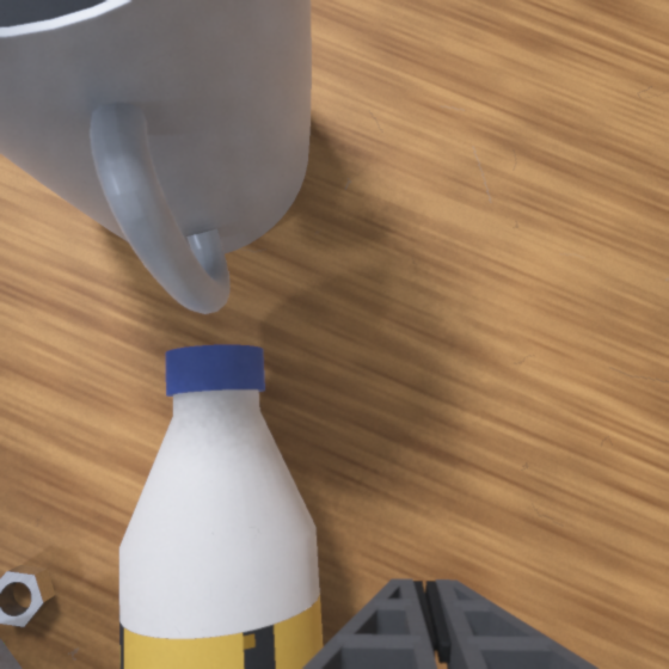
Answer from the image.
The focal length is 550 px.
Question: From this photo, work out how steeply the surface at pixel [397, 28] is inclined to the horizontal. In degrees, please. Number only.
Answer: 0

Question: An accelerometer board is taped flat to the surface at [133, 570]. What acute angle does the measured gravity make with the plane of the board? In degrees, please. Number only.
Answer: 48

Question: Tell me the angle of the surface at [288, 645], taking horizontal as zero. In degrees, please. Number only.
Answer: 46

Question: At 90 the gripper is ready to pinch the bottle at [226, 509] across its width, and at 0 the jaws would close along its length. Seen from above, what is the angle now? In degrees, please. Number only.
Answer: 86

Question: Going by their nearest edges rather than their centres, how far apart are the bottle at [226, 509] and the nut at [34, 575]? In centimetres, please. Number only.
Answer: 3.8

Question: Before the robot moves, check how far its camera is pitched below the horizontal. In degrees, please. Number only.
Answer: 81

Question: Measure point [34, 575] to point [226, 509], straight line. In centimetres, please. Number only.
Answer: 8.7

